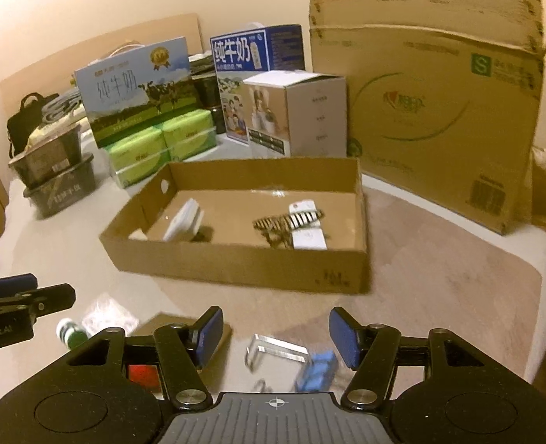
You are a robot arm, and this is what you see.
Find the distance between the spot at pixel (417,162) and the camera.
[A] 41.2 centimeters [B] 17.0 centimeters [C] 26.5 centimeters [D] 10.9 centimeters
A
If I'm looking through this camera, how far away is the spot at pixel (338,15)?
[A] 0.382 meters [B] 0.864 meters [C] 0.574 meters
A
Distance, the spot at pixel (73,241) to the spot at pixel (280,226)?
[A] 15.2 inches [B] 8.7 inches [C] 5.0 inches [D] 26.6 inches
A
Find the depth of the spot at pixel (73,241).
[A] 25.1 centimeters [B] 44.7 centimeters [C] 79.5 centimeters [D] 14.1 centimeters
B
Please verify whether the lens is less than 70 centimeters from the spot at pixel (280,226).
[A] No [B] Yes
B
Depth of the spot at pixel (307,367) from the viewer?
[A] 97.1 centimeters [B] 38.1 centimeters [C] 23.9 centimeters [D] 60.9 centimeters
C
